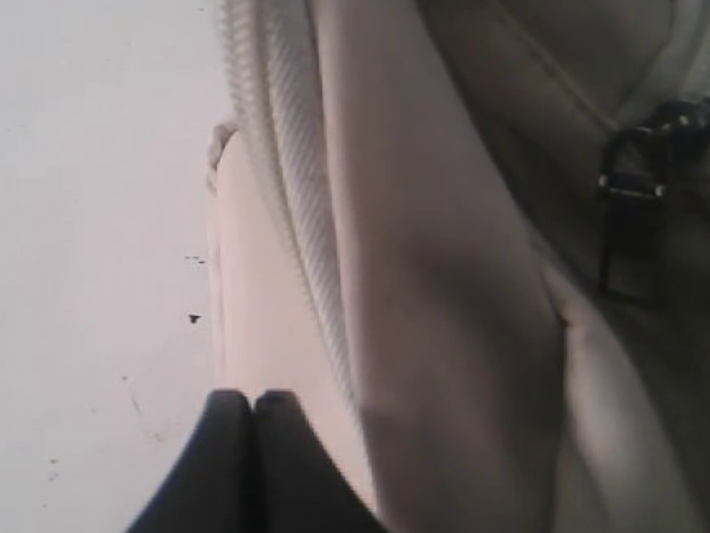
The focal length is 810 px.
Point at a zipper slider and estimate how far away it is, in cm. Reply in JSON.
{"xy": [643, 158], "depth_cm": 12.2}
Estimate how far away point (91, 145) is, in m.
0.40
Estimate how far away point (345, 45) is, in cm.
10.3
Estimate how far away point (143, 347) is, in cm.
29.9
